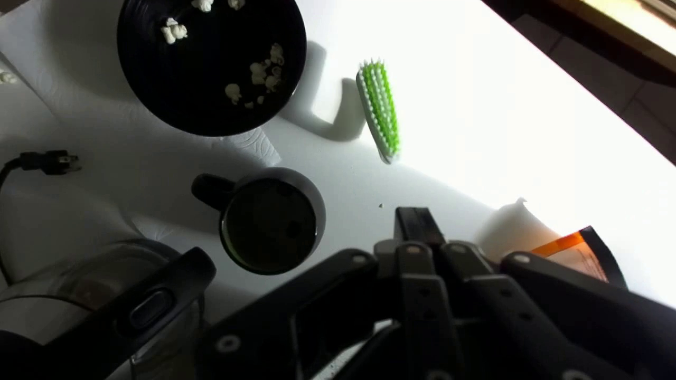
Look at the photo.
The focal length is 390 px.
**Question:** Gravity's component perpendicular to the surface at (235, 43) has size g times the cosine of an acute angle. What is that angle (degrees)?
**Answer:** 1°

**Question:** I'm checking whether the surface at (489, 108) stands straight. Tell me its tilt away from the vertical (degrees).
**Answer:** 90°

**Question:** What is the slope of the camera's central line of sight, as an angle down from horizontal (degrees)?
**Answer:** 84°

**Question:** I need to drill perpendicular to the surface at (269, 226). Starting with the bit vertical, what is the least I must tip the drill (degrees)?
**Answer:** 2°

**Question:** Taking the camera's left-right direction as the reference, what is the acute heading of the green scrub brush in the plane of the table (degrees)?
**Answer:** 76°

